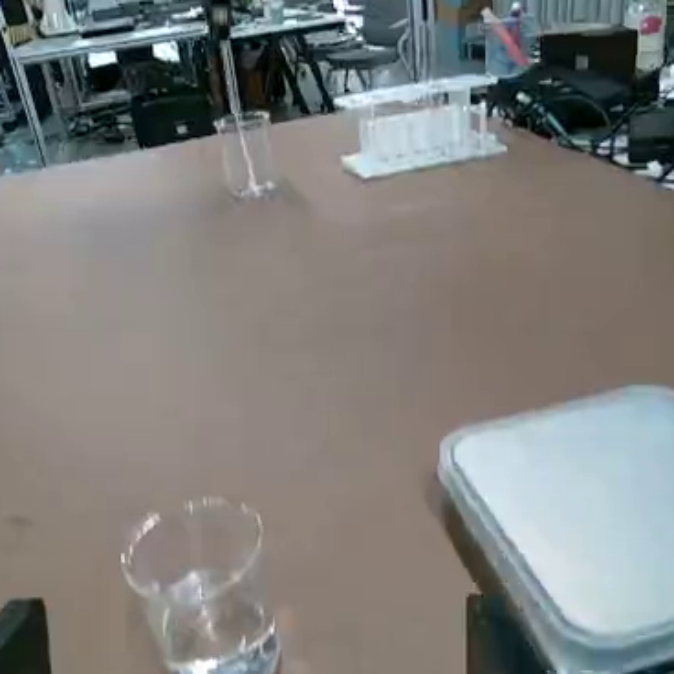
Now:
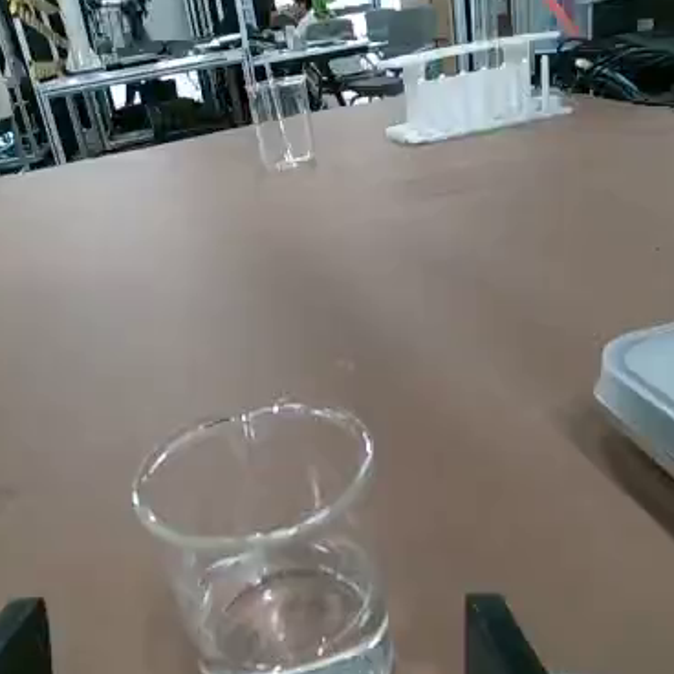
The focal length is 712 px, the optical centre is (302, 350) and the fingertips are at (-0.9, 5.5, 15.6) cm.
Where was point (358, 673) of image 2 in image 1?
[258, 658]
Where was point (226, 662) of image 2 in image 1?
[178, 654]
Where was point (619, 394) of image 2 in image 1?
[448, 480]
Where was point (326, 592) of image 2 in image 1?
[242, 613]
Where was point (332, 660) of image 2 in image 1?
[243, 651]
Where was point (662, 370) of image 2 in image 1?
[477, 465]
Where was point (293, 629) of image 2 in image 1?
[220, 634]
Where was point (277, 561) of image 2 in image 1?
[211, 591]
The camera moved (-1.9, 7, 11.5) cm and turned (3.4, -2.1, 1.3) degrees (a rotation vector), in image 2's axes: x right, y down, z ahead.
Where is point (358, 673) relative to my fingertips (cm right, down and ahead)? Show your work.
Match in image 1: (258, 658)
Lens distortion: small
Without the rotation = (258, 658) rotated by (-3.4, 2.1, -1.3) degrees = (291, 710)
Disparity in x = 291 − 358 = -67 px
Pixels from centre = 291 − 302 = -11 px
Depth = (focal length × move right − pixels from centre × move ahead) ÷ disparity = (712 × (-1.9) − (-11) × 11.5) ÷ (-67) = (-1352.8 − (-126.5)) ÷ (-67) = -1226.3 ÷ (-67) = 18.3 cm
Right of the camera = (x − centre x) × depth ÷ focal length = (358 − 302) × 18.3 ÷ 712 = 1.4 cm
Down from the camera = (y − centre y) × depth ÷ focal length = (673 − 350) × 18.3 ÷ 712 = 8.3 cm
Offset = (right, down, depth) − fingertips = (1.4, 8.3, 18.3) − (-0.9, 5.5, 15.6) = (2.3, 2.8, 2.7) cm
Would closing now pinch that exact spot? no
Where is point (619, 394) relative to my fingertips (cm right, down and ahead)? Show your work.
Match in image 1: (448, 480)
Lens distortion: small
Without the rotation = (448, 480) rotated by (-3.4, 2.1, -1.3) degrees = (481, 522)
Disparity in x = 481 − 619 = -138 px
Pixels from centre = 481 − 302 = 179 px
Depth = (focal length × move right − pixels from centre × move ahead) ÷ disparity = (712 × (-1.9) − 179 × 11.5) ÷ (-138) = (-1352.8 − 2058.5) ÷ (-138) = -3411.3 ÷ (-138) = 24.7 cm
Right of the camera = (x − centre x) × depth ÷ focal length = (619 − 302) × 24.7 ÷ 712 = 11.0 cm
Down from the camera = (y − centre y) × depth ÷ focal length = (394 − 350) × 24.7 ÷ 712 = 1.5 cm
Offset = (right, down, depth) − fingertips = (11.0, 1.5, 24.7) − (-0.9, 5.5, 15.6) = (11.9, -4.0, 9.1) cm
Would closing now pinch that exact spot? no
